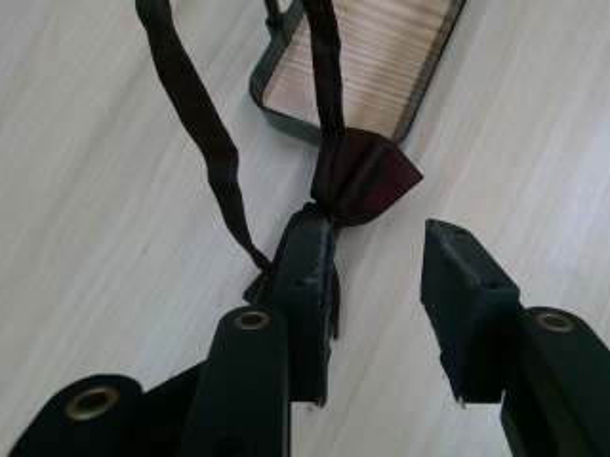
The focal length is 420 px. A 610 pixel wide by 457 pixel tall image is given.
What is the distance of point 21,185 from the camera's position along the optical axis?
0.954ft

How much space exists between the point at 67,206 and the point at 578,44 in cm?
34.5

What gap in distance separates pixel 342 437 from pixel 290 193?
0.144m

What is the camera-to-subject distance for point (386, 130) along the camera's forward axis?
9.79 inches

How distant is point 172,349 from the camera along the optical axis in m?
0.252

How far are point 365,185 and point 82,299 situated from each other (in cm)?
19.2

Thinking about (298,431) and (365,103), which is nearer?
(298,431)

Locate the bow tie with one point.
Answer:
(363, 176)

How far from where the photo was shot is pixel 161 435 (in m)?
0.063

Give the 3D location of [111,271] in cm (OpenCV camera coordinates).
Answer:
(-11.9, 2.7, 26.8)

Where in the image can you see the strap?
(195,105)

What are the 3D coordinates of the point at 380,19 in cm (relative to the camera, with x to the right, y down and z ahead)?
(4.9, -13.5, 26.3)

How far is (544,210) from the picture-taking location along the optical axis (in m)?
0.232

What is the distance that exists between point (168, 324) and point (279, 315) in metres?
0.201

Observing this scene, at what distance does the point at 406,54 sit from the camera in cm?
25.5

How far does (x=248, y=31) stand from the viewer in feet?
0.941

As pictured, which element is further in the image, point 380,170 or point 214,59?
point 214,59

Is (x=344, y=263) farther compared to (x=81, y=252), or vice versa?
(x=81, y=252)

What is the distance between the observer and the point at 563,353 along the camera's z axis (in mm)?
59
